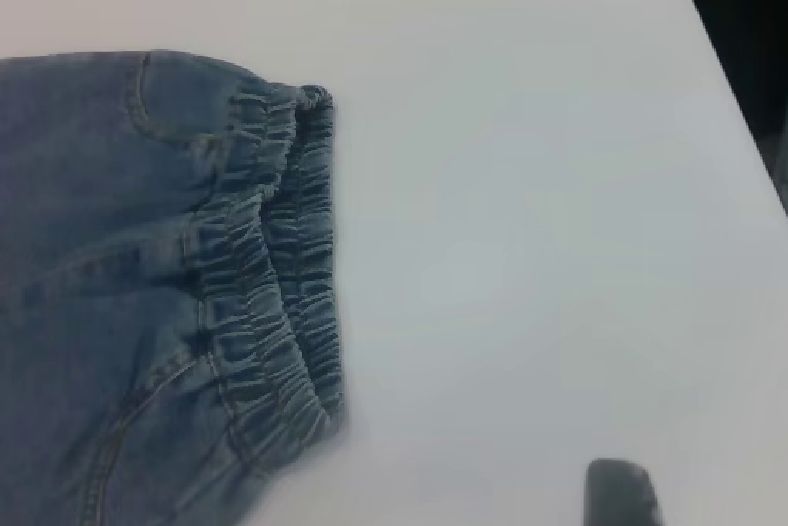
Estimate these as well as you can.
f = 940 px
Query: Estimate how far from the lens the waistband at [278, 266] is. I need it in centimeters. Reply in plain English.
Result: In this image, the depth of the waistband at [278, 266] is roughly 49.4cm.
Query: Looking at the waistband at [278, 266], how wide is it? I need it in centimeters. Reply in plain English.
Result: The real-world width of the waistband at [278, 266] is close to 6.7cm.
